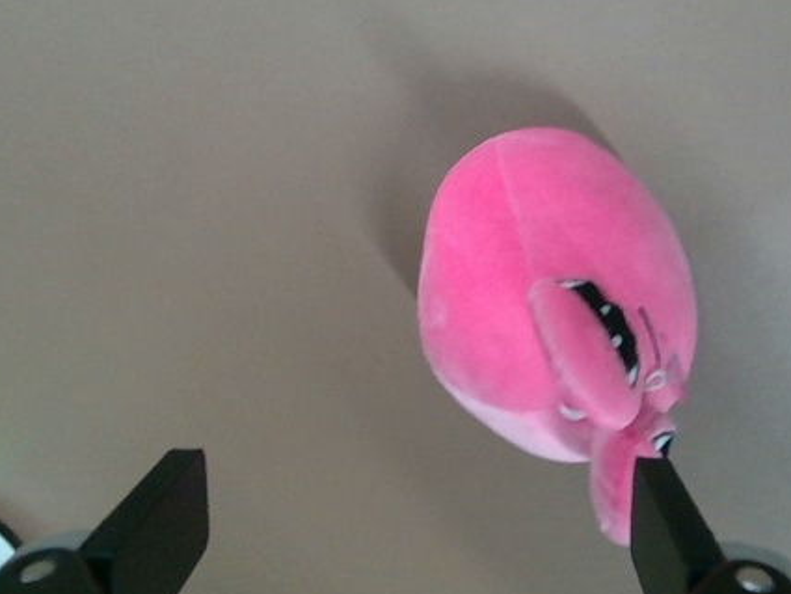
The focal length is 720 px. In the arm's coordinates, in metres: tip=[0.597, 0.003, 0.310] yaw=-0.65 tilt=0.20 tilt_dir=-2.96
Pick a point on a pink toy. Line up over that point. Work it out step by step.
Pink toy: pixel (557, 295)
Going straight down, the gripper lands at: (495, 269)
Gap right in the picture ≈ 0.029 m
Gap up in the picture ≈ 0.005 m (measured parallel to the ground, though from here the point appears below the landing spot)
Picture right, in the arm's axes = (cos(yaw), sin(yaw)) = (cos(-0.65), sin(-0.65)) = (0.796, -0.605)
Picture up, in the arm's axes = (-sin(yaw), cos(yaw)) = (0.605, 0.796)
Move = gap right × picture right + gap up × picture up = 0.029 × (0.796, -0.605) + 0.005 × (0.605, 0.796) = (0.026, -0.014) m
Goal = tip + move = (0.597, 0.003) + (0.026, -0.014) = (0.623, -0.011) m
Length of the move = √(0.026² + (-0.014)²) = 0.030 m
Lined up already (within 0.02 m)? 0.030 ≥ 0.02, so no
